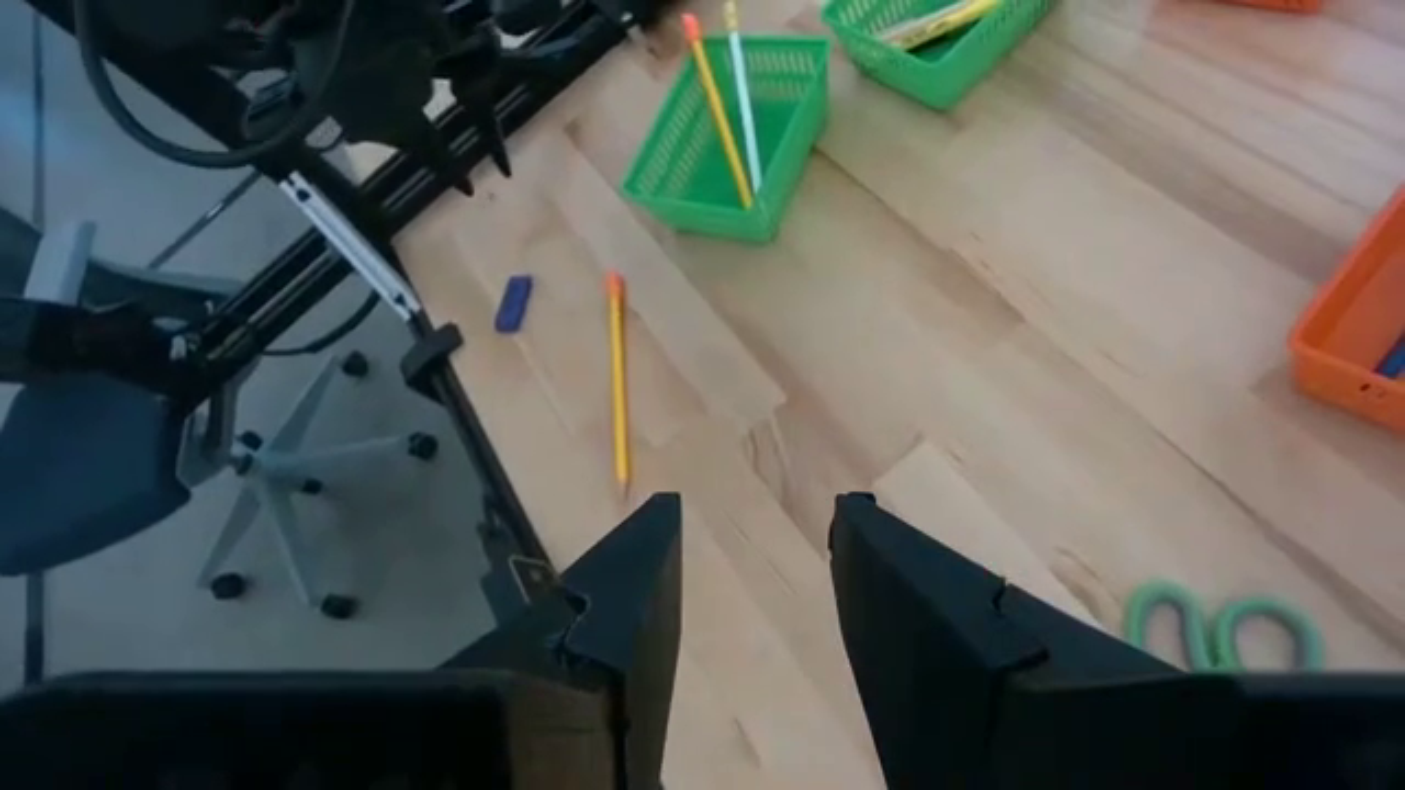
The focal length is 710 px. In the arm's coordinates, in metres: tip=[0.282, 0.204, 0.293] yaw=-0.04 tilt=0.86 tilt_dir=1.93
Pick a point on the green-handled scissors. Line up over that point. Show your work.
Green-handled scissors: pixel (1212, 637)
Going straight down, the gripper lands at: (961, 655)
Gap right in the picture ≈ 0.113 m
Gap up in the picture ≈ 0.006 m
Picture right, in the arm's axes = (cos(yaw), sin(yaw)) = (cos(-0.04), sin(-0.04)) = (0.999, -0.040)
Picture up, in the arm's axes = (-sin(yaw), cos(yaw)) = (0.040, 0.999)
Move = gap right * picture right + gap up * picture up = 0.113 * (0.999, -0.040) + 0.006 * (0.040, 0.999) = (0.113, 0.001) m
Goal = tip + move = (0.282, 0.204) + (0.113, 0.001) = (0.395, 0.205) m
Distance to move = sqrt(0.113^2 + 0.001^2) = 0.113 m
Lined up to begin with (within 0.02 m)? 0.113 >= 0.02, so no
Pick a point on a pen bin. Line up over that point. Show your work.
Pen bin: pixel (699, 211)
Going straight down, the gripper lands at: (961, 655)
Gap right in the picture ≈ -0.128 m
Gap up in the picture ≈ 0.287 m
Picture right, in the arm's axes = (cos(yaw), sin(yaw)) = (cos(-0.04), sin(-0.04)) = (0.999, -0.040)
Picture up, in the arm's axes = (-sin(yaw), cos(yaw)) = (0.040, 0.999)
Move = gap right * picture right + gap up * picture up = -0.128 * (0.999, -0.040) + 0.287 * (0.040, 0.999) = (-0.116, 0.292) m
Goal = tip + move = (0.282, 0.204) + (-0.116, 0.292) = (0.166, 0.496) m
Distance to move = sqrt((-0.116)^2 + 0.292^2) = 0.314 m
Lined up to begin with (within 0.02 m)? 0.314 >= 0.02, so no
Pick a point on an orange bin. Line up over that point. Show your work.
Orange bin: pixel (1349, 330)
Going straight down, the gripper lands at: (961, 655)
Gap right in the picture ≈ 0.207 m
Gap up in the picture ≈ 0.151 m
Picture right, in the arm's axes = (cos(yaw), sin(yaw)) = (cos(-0.04), sin(-0.04)) = (0.999, -0.040)
Picture up, in the arm's axes = (-sin(yaw), cos(yaw)) = (0.040, 0.999)
Move = gap right * picture right + gap up * picture up = 0.207 * (0.999, -0.040) + 0.151 * (0.040, 0.999) = (0.213, 0.143) m
Goal = tip + move = (0.282, 0.204) + (0.213, 0.143) = (0.495, 0.347) m
Distance to move = sqrt(0.213^2 + 0.143^2) = 0.257 m
Lined up to begin with (within 0.02 m)? 0.257 >= 0.02, so no
